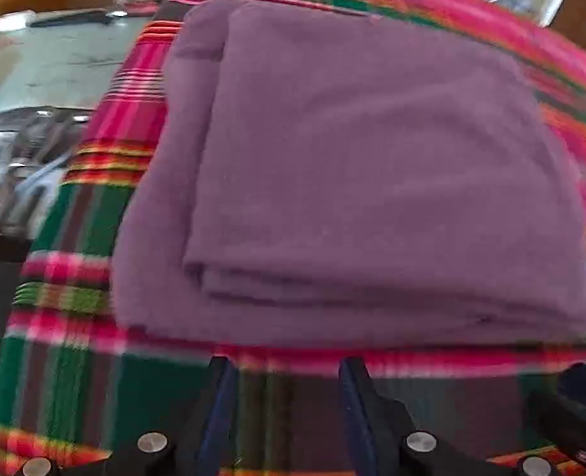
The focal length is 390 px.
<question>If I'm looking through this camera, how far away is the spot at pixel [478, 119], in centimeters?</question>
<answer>Estimated at 17.4 centimeters.</answer>
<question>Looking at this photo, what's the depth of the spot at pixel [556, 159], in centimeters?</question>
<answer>That's 17.5 centimeters.</answer>
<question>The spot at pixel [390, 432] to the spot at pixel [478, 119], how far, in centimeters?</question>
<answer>My estimate is 15.6 centimeters.</answer>
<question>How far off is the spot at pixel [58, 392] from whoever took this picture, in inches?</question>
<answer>4.7 inches.</answer>
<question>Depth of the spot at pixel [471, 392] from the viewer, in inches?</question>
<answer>5.7 inches or so.</answer>
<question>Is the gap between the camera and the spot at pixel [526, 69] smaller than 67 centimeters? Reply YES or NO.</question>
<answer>YES</answer>
